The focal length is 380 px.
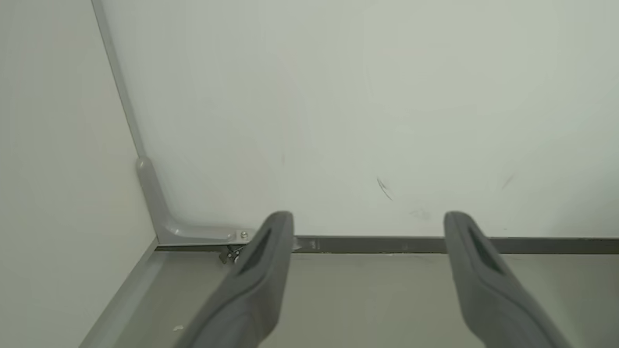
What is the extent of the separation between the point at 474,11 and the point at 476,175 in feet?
1.065

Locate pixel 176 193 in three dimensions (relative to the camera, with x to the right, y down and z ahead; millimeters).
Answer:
(-276, 40, 868)

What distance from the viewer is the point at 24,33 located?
56.0 centimetres

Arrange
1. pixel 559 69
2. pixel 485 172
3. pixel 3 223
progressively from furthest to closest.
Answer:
pixel 485 172 > pixel 559 69 > pixel 3 223

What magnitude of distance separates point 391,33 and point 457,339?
556mm

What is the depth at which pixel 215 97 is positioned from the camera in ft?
2.478

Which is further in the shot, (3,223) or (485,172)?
(485,172)

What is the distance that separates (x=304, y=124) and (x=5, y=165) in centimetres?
44.0

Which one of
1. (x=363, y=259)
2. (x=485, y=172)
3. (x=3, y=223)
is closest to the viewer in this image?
(x=3, y=223)

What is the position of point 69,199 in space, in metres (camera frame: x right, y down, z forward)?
(-0.358, 0.038, 0.639)

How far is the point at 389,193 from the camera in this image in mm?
803

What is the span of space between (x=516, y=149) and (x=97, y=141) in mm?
763

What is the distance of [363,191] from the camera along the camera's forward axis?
0.810m

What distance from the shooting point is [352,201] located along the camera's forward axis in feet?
2.708

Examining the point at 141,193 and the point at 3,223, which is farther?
the point at 141,193

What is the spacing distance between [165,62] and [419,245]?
0.635m

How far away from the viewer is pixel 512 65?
2.086 feet

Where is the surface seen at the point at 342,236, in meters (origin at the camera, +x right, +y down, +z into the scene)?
(0.077, 0.143, 0.872)

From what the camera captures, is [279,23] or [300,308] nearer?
[279,23]

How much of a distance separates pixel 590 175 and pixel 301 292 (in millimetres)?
649

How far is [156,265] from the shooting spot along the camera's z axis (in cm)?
88.9

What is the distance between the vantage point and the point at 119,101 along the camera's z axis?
29.67 inches

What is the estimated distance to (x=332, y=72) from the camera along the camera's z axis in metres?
0.699
